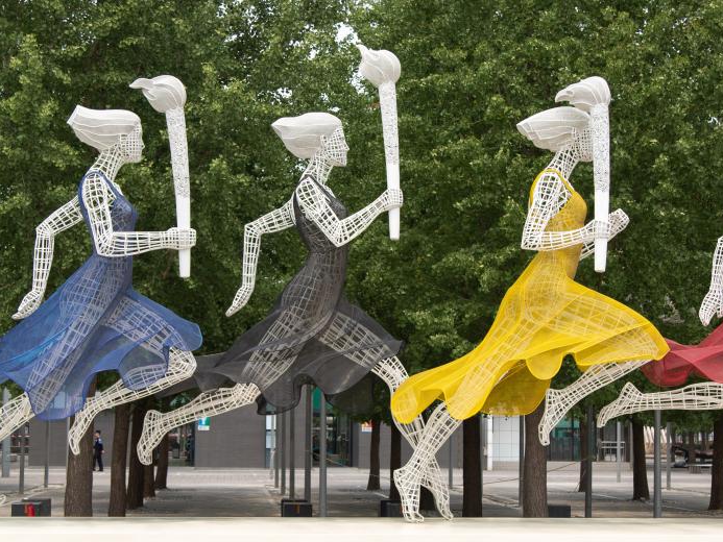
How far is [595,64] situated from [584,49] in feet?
0.85

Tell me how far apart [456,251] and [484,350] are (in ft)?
14.6

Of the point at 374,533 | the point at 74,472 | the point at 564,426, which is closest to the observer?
the point at 374,533

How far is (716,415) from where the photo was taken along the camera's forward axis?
2593 cm

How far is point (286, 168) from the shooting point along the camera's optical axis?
2100 cm

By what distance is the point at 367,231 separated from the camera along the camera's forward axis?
816 inches

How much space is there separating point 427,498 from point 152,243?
12.9 m

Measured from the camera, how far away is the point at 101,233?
14.5 metres

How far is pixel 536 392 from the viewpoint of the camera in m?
15.5

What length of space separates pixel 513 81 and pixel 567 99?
4.16 meters

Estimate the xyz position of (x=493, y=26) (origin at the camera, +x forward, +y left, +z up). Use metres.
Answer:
(20.55, -2.04, 3.78)

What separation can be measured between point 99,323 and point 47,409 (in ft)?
3.62

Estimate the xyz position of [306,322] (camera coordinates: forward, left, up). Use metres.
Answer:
(14.85, 0.62, -0.58)

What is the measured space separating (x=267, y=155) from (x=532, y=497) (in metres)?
6.29

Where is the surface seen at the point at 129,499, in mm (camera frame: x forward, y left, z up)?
(25528, 4510, -4462)

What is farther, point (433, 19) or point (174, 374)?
point (433, 19)

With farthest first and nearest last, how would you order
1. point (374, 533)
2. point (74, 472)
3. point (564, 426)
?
point (564, 426)
point (74, 472)
point (374, 533)

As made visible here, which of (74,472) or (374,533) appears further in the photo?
(74,472)

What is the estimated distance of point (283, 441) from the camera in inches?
1281

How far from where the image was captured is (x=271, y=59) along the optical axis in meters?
20.2

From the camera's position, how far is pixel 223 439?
56746 millimetres

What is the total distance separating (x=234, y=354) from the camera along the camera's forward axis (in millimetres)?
15142

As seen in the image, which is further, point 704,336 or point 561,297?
point 704,336
